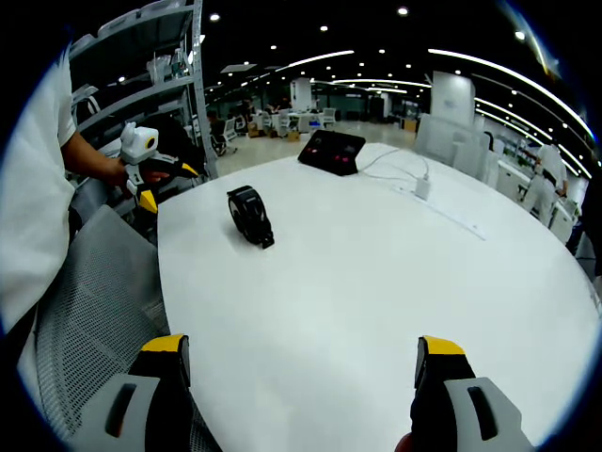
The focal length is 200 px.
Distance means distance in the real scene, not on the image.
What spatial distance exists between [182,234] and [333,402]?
0.415 metres

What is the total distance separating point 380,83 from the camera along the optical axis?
3940 mm

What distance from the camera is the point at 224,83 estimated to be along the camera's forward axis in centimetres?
405.4

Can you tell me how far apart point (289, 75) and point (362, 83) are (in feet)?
6.912

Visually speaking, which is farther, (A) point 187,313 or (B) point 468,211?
(B) point 468,211

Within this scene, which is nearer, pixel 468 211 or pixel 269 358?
pixel 269 358

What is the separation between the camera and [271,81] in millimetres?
4412

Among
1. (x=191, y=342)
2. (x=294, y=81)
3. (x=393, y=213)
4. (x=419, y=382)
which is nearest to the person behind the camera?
(x=419, y=382)

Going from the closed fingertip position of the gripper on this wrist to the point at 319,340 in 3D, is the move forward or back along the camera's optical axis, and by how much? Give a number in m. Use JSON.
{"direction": "forward", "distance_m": 0.072}

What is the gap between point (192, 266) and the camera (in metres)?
0.288

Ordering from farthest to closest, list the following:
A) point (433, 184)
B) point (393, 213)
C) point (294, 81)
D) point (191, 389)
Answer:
point (294, 81) > point (433, 184) > point (393, 213) > point (191, 389)

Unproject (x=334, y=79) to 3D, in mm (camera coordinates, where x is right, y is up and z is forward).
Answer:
(886, 4628, 4363)

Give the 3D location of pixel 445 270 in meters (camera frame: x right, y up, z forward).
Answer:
(0.225, -0.050, 0.256)

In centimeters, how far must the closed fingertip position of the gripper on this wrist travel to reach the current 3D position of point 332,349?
8.8

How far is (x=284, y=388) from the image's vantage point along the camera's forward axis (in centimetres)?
15.6

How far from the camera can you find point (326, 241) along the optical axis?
0.322 metres

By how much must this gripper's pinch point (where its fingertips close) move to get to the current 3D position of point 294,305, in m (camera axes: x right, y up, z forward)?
(-0.015, -0.019, 0.108)

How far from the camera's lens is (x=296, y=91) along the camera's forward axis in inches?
174.09

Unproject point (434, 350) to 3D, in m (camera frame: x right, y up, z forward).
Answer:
(0.069, -0.059, 0.077)

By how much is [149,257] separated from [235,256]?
0.697 feet

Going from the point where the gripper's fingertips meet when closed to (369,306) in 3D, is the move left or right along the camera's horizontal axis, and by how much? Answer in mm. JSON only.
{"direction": "right", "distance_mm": 76}

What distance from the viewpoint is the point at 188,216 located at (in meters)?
0.447

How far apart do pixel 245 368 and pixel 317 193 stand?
382 mm

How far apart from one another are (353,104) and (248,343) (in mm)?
6107

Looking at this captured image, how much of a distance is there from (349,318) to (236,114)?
604.6 centimetres

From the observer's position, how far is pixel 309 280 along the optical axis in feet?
0.865

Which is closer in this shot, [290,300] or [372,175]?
[290,300]
